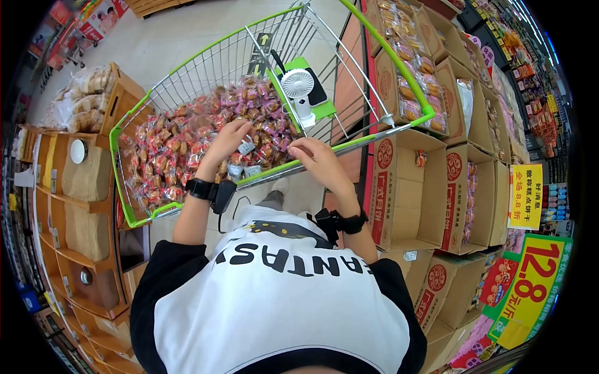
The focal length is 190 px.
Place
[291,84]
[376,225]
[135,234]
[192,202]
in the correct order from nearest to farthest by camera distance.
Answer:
[192,202], [291,84], [376,225], [135,234]

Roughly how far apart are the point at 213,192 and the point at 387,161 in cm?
52.7

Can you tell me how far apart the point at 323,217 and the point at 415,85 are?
428 mm

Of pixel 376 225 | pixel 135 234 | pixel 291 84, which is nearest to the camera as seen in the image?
pixel 291 84

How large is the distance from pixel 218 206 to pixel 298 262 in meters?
0.213

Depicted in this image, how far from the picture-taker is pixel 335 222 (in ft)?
1.182

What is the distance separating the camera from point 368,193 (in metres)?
0.665

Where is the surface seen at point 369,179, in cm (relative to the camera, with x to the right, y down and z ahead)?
(29.4, 0.6, 67.0)

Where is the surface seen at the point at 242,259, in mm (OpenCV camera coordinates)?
(-55, 94, 203)

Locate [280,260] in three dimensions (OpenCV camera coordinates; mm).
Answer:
(-11, 97, 211)

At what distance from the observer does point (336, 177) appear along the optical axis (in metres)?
0.326

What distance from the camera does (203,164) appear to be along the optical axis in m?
0.339

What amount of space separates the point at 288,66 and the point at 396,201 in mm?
662

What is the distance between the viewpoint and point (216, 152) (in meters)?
0.345

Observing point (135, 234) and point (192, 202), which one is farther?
point (135, 234)

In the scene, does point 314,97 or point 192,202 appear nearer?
point 192,202

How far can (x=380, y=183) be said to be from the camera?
604 millimetres

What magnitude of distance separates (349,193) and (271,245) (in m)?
0.172

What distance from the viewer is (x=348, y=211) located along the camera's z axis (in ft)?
1.098

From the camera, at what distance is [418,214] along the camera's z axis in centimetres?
65.9

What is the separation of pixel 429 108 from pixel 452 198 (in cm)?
34.9

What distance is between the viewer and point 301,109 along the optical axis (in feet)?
1.796
